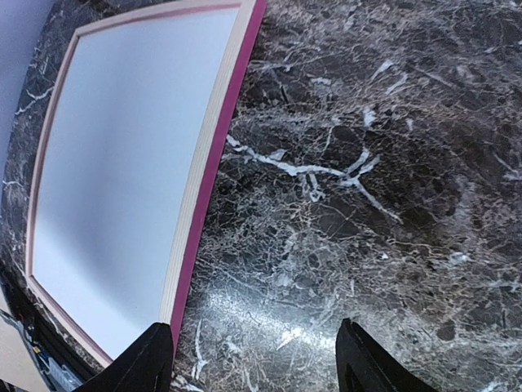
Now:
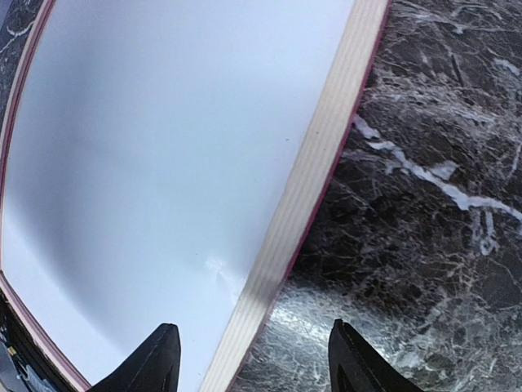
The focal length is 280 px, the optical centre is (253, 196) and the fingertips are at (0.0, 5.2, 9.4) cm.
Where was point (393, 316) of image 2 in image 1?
[263, 247]
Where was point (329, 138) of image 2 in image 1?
[204, 149]
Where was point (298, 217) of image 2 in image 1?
[194, 191]
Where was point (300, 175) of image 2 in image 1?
[193, 170]
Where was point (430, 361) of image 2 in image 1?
[297, 281]
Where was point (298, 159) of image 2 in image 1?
[192, 162]
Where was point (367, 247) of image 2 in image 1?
[239, 206]
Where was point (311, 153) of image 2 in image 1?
[197, 158]
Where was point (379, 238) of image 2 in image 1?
[245, 200]
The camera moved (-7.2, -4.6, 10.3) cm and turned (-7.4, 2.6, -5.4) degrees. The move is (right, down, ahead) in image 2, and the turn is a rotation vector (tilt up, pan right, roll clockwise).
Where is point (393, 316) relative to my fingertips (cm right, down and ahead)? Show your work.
Match in image 1: (263, 247)
Lens distortion: too large to triangulate
Depth by eye ≈ 11.5 cm
Right of the camera ≈ 6.7 cm
Down from the camera ≈ 5.8 cm
Offset = (right, down, depth) - fingertips = (6.7, 5.8, 11.5) - (0.0, 5.2, 9.4) = (6.7, 0.6, 2.1) cm
Between the fingers? no
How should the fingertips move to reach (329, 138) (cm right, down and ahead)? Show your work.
Match in image 1: (204, 149)
Lens distortion: small
Corrected for the turn = (204, 149) rotated by (7.4, -2.6, 5.4) degrees = (196, 105)
Parallax in x = 196 - 329 = -133 px
Pixels from centre = 196 - 253 = -57 px
Depth = (focal length × move right - pixels from centre × move ahead) / parallax = (280 × (-7.2) - (-57) × 10.3) / (-133) = (-2016 - (-587.1)) / (-133) = -1428.9 / (-133) = 10.7 cm
Right of the camera = (x - centre x) × depth / focal length = (329 - 253) × 10.7 / 280 = 2.9 cm
Down from the camera = (y - centre y) × depth / focal length = (138 - 196) × 10.7 / 280 = -2.2 cm
Offset = (right, down, depth) - fingertips = (2.9, -2.2, 10.7) - (0.0, 5.2, 9.4) = (2.9, -7.4, 1.3) cm
Between the fingers? no
